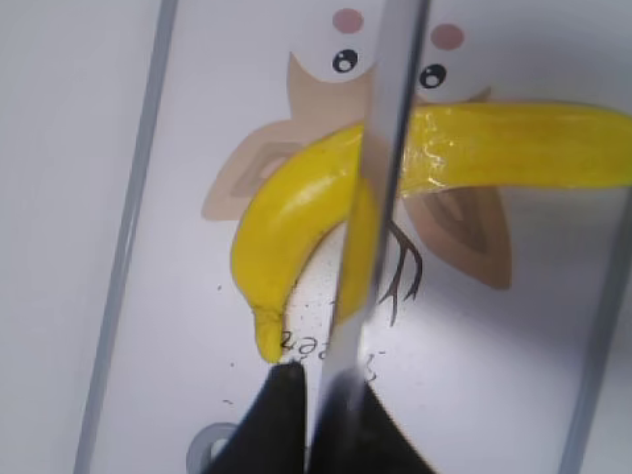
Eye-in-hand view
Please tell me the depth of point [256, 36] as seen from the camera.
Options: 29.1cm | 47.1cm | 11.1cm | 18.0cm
29.1cm
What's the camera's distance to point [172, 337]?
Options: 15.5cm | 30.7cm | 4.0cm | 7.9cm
30.7cm
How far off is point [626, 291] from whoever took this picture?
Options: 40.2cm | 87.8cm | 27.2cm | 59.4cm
27.2cm
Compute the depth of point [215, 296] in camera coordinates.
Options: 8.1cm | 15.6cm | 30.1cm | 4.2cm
30.1cm
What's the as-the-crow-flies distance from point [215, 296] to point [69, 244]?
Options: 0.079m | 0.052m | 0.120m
0.079m
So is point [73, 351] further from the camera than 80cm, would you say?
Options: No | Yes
No
